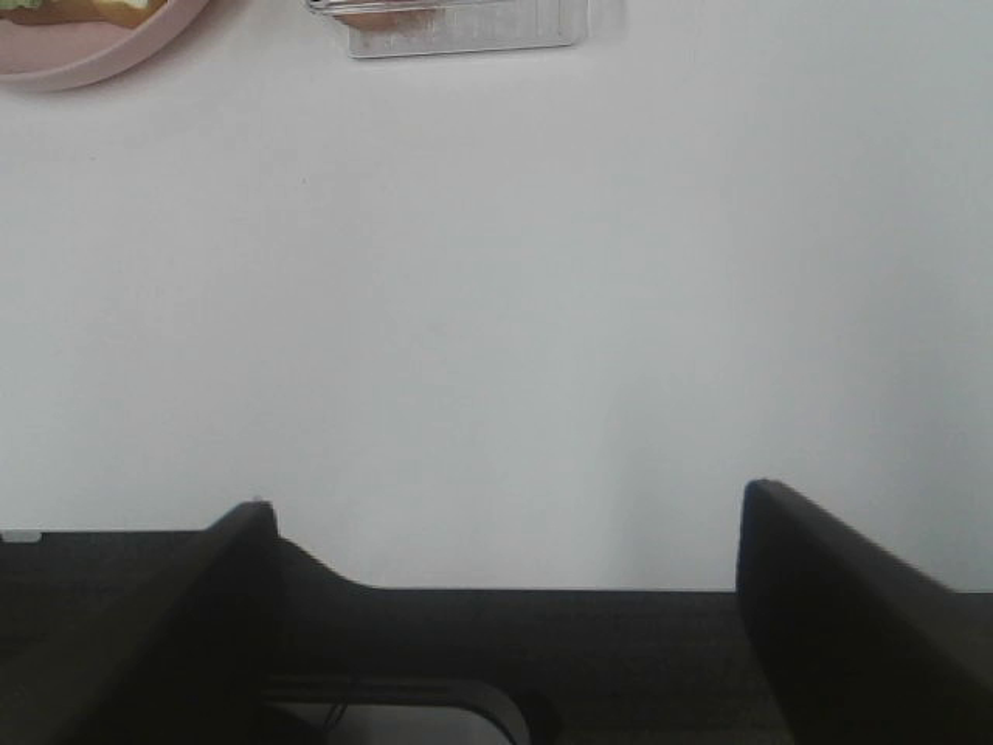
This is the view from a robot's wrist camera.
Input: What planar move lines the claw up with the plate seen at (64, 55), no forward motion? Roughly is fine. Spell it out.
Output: left: two hundred sixteen millimetres / up: sixty-seven millimetres
